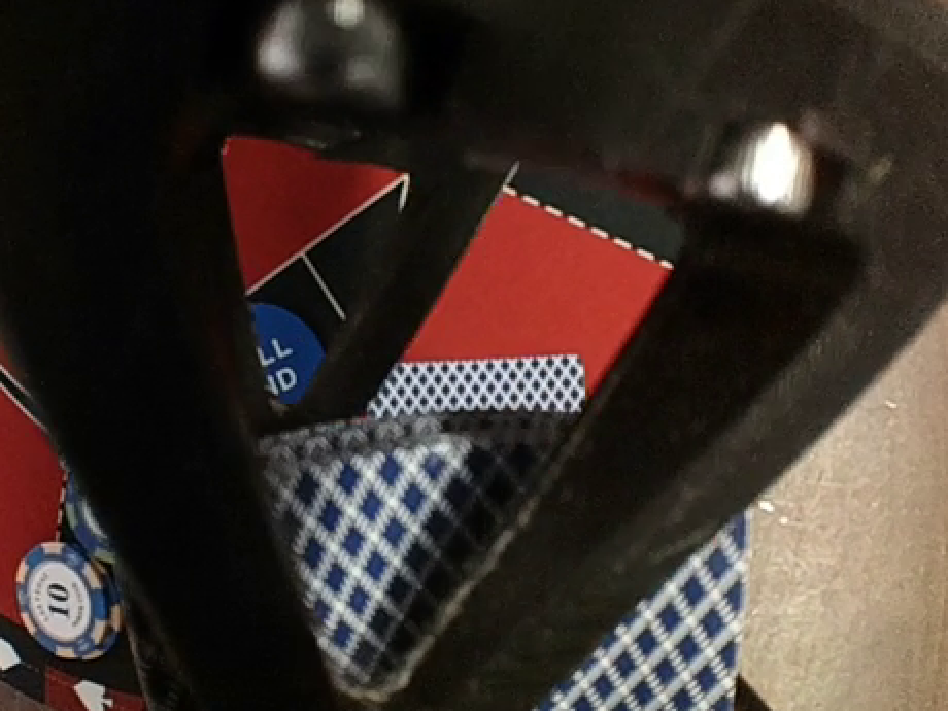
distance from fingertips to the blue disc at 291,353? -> about 13 centimeters
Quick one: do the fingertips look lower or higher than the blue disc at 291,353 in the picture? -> lower
